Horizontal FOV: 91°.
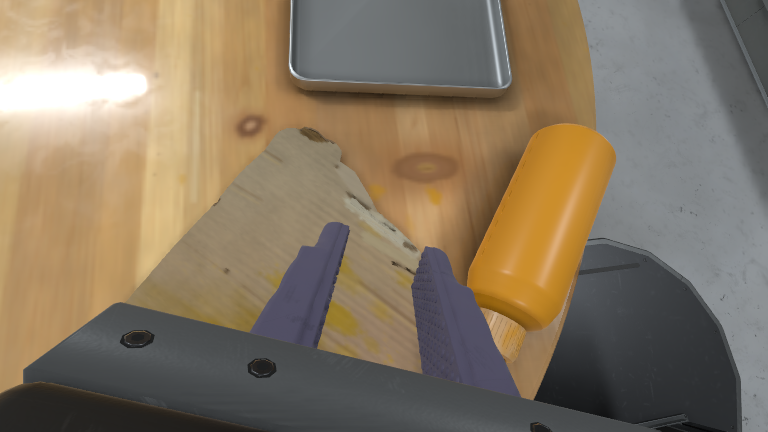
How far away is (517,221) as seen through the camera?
10.51 inches

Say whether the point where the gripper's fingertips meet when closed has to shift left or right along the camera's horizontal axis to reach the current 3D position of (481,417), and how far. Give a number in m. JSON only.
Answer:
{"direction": "right", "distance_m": 0.018}

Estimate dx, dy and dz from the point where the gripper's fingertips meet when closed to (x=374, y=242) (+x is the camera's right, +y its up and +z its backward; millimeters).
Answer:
(-6, -1, -119)

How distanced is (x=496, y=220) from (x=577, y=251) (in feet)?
0.190

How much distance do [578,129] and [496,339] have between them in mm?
168

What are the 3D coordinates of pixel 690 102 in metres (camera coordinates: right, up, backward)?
(1.109, 0.411, -1.376)

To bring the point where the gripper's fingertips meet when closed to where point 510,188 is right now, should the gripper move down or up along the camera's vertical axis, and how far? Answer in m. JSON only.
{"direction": "up", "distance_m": 0.042}

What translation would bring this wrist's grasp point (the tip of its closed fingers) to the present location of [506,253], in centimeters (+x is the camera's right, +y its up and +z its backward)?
(8.4, -0.5, -7.3)

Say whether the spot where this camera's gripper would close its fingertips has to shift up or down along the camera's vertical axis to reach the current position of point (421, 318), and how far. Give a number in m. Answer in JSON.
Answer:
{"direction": "down", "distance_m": 0.020}

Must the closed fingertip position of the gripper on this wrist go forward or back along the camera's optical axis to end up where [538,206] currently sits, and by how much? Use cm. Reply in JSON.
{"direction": "forward", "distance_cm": 8.1}

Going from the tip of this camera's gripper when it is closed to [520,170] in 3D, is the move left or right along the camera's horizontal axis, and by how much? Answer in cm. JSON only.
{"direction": "right", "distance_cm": 10.8}

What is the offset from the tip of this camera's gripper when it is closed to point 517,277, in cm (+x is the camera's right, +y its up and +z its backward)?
(8.8, -2.0, -6.2)

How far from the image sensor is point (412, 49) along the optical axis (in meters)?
0.359

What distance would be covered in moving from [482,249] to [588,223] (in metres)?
0.076

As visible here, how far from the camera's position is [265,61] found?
33.8 cm

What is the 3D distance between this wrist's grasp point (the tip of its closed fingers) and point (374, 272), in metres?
0.115

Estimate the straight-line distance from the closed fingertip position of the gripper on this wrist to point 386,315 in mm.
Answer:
118

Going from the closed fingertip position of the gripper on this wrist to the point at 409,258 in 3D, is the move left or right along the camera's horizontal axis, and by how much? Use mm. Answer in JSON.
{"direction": "right", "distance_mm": 22}

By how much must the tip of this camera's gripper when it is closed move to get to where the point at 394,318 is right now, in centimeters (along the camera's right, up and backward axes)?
(0.9, -5.8, -10.5)

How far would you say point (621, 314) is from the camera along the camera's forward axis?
85.0 cm
